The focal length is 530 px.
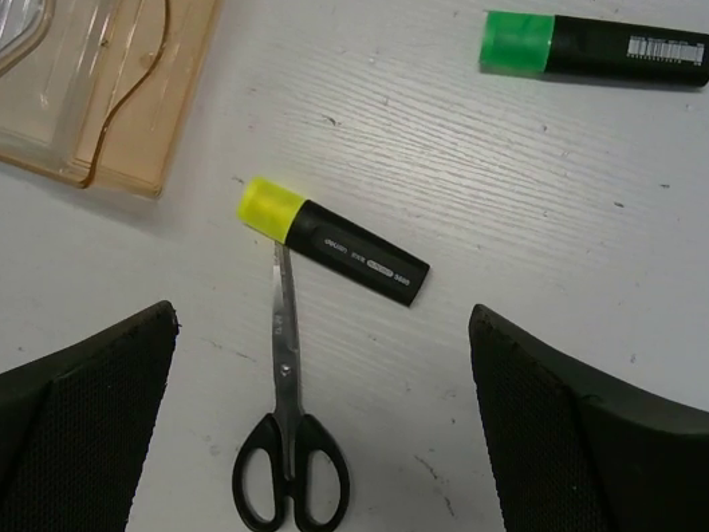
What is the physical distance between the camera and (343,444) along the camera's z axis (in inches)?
10.99

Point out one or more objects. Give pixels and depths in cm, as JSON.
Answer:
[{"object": "yellow-capped marker", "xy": [337, 249], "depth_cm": 26.8}, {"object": "green-capped marker", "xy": [611, 51], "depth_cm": 24.5}]

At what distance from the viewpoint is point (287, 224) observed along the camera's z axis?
27.2cm

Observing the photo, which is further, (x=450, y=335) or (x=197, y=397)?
(x=197, y=397)

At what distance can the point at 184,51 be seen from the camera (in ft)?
0.995

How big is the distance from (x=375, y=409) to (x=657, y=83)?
0.696 ft

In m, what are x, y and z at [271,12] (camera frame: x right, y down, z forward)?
(-0.047, -0.143, 0.292)

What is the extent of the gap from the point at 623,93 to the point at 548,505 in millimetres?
226

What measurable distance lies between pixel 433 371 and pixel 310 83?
0.168 meters

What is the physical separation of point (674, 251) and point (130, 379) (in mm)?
243

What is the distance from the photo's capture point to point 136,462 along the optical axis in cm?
12.2

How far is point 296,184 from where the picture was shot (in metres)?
0.287

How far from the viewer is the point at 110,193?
31.1 centimetres

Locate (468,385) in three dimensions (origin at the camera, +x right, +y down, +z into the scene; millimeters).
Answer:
(57, 60, 267)

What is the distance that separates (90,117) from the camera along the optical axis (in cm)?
31.5

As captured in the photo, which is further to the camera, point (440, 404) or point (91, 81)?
point (91, 81)

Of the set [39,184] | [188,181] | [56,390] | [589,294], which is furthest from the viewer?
[39,184]

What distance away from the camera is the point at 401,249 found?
0.878 ft
